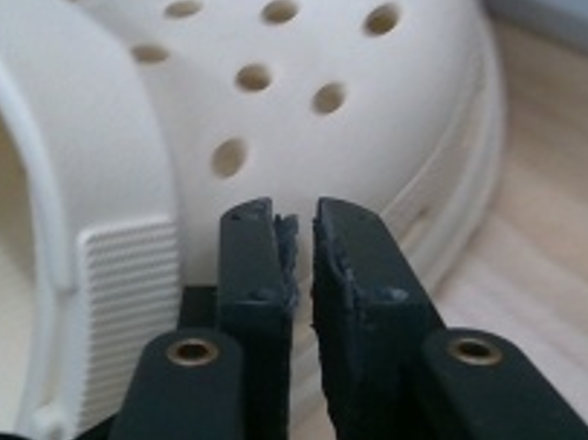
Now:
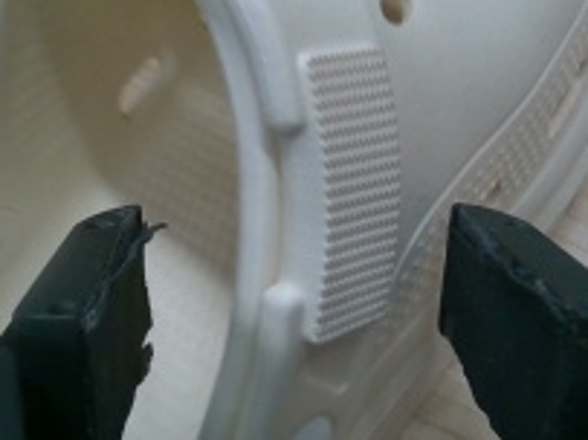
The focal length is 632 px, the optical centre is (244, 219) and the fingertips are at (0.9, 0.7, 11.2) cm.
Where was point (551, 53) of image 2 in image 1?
[379, 209]
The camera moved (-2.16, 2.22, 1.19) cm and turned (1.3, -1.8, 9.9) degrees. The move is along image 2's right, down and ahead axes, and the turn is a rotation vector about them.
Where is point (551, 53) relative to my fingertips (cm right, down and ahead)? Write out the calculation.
Same point in image 1: (379, 209)
Lens distortion: small
Without the rotation = (379, 209) rotated by (-1.3, 1.8, -9.9) degrees = (397, 198)
Shift in x = 397 - 551 = -154 px
Pixels from centre = 397 - 244 = 153 px
Depth = (focal length * move right - pixels from centre * move ahead) / shift = (632 * (-2.16) - 153 * 1.19) / (-154) = (-1365.12 - 182.07) / (-154) = -1547.19 / (-154) = 10.0 cm
Right of the camera = (x - centre x) * depth / focal length = (551 - 244) * 10.0 / 632 = 4.9 cm
Down from the camera = (y - centre y) * depth / focal length = (53 - 219) * 10.0 / 632 = -2.6 cm
Offset = (right, down, depth) - fingertips = (4.9, -2.6, 10.0) - (0.9, 0.7, 11.2) = (4.0, -3.3, -1.2) cm
Would the fingertips close on that exact spot? no
